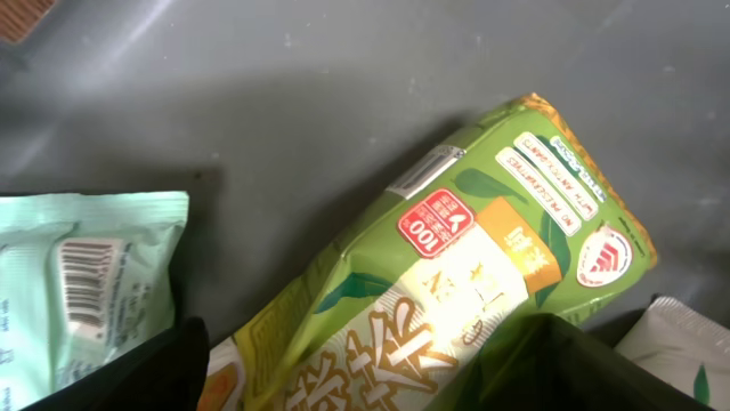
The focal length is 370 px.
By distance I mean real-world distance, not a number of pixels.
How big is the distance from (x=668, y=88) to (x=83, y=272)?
7.84 inches

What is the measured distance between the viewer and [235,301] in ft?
0.418

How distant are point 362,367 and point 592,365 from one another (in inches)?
1.76

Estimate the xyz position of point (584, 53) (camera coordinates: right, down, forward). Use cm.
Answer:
(7.8, -5.5, 13.1)

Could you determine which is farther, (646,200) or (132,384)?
(646,200)

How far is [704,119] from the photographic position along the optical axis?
12.8cm

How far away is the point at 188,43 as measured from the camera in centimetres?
13.0

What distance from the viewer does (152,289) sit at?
0.112m

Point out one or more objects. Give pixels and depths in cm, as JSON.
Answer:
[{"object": "green pouch", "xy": [365, 314], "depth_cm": 8.2}]

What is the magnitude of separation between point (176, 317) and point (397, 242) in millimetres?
91

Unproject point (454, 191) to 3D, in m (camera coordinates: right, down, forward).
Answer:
(0.020, -0.004, 0.086)

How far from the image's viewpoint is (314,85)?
13.1cm

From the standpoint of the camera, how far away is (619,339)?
0.128 metres

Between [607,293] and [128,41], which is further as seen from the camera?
[128,41]

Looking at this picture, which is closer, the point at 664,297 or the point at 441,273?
the point at 441,273

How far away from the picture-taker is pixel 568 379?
7.2cm

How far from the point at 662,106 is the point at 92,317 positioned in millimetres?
197

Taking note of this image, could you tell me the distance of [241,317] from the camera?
12.8cm
